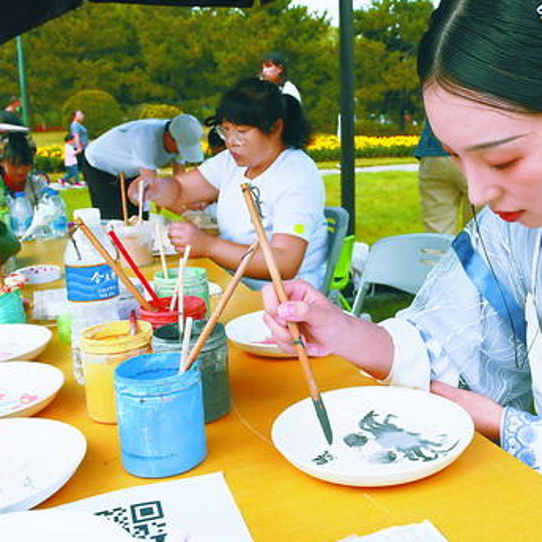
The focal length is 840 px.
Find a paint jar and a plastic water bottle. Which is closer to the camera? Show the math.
Paint jar: pixel (159, 416), depth ≈ 72.4 cm
Plastic water bottle: pixel (89, 284), depth ≈ 109.3 cm
Depths: 72.4 < 109.3
Closer to the camera: paint jar
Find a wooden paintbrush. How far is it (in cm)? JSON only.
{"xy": [289, 323], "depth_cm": 81.3}
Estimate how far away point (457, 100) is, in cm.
78.5
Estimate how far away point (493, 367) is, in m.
1.023
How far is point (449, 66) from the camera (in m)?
0.789
